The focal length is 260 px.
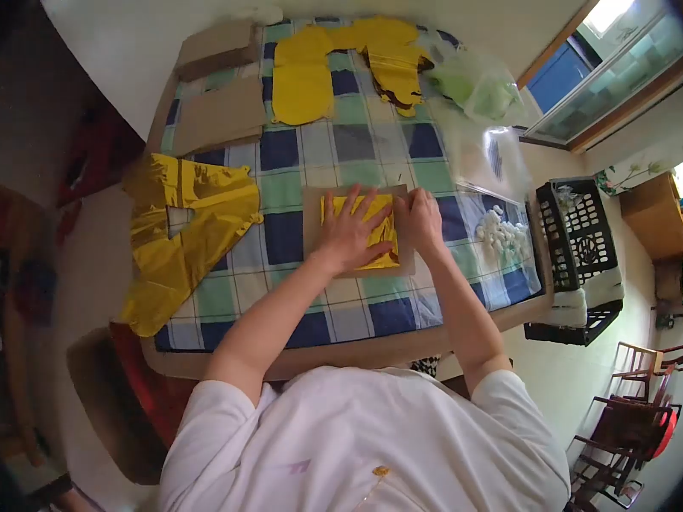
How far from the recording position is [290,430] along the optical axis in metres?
0.216

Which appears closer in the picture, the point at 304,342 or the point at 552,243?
the point at 304,342

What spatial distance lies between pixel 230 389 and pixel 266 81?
0.602 meters

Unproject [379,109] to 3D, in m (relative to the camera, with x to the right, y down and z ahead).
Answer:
(0.081, -0.315, 0.498)

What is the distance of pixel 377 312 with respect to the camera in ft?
1.434

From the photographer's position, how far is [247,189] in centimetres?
43.7

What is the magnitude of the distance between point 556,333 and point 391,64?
0.869 metres

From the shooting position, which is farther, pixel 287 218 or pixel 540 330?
pixel 540 330

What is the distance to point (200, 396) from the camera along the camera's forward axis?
8.72 inches

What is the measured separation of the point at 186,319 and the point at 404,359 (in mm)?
395

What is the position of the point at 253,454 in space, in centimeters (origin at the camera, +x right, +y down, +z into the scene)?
(-8.2, 18.2, 18.0)

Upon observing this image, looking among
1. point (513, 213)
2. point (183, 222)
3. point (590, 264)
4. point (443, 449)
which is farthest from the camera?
point (590, 264)

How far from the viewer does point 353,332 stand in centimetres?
42.2

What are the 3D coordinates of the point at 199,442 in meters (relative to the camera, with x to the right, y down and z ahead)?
(-0.131, 0.171, 0.169)

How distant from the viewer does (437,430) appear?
0.212 m

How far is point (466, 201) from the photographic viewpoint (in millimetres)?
483

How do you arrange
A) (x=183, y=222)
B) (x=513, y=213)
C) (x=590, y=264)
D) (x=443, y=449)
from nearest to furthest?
1. (x=443, y=449)
2. (x=183, y=222)
3. (x=513, y=213)
4. (x=590, y=264)

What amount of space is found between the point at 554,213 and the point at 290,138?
64.8cm

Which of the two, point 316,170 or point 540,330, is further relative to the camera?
point 540,330

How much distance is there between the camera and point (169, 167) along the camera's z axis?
0.433m

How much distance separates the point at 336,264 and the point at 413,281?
148 mm

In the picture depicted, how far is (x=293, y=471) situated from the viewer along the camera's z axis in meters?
0.167

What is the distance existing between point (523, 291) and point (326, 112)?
1.868 ft
